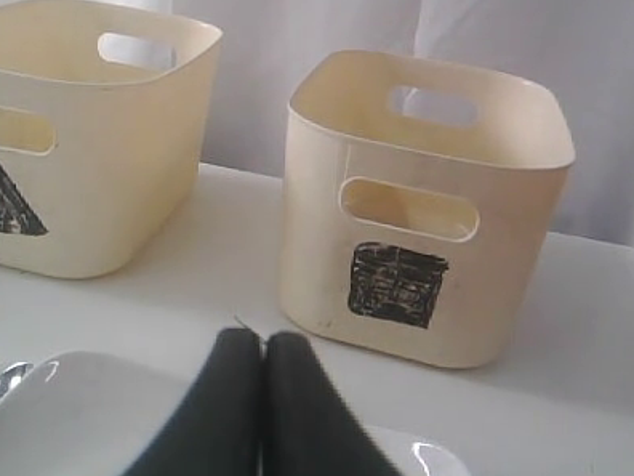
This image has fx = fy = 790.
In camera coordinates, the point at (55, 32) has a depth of 68.0 cm.
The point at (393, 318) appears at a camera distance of 49.5 cm.
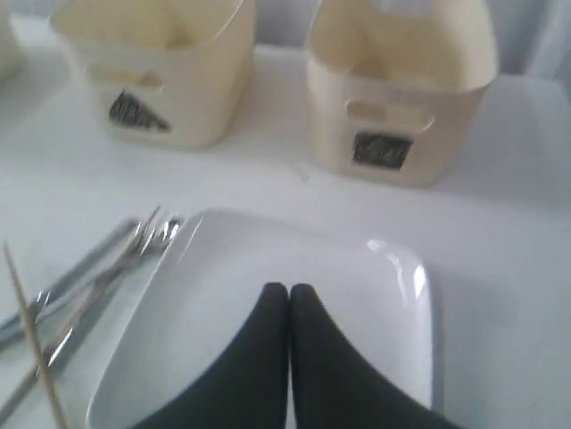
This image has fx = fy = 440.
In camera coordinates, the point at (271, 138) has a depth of 53.3 cm.
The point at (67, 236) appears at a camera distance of 42.1 cm.
